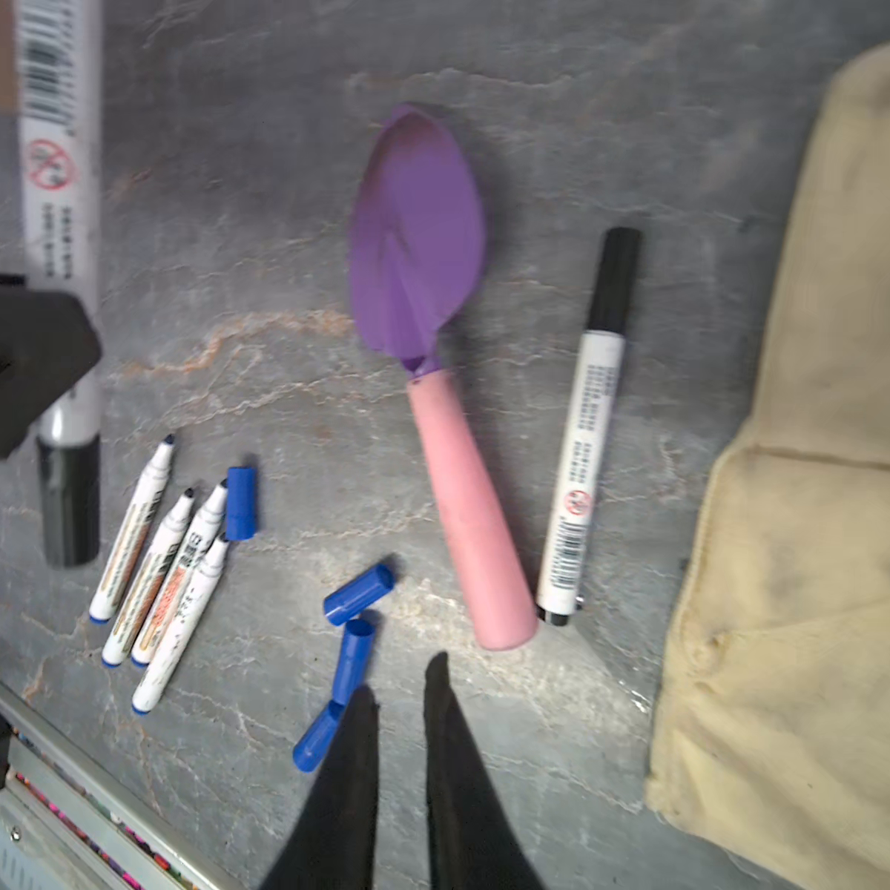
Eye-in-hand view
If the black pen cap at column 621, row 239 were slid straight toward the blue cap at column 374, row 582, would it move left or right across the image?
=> left
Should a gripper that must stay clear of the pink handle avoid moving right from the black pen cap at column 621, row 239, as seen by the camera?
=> no
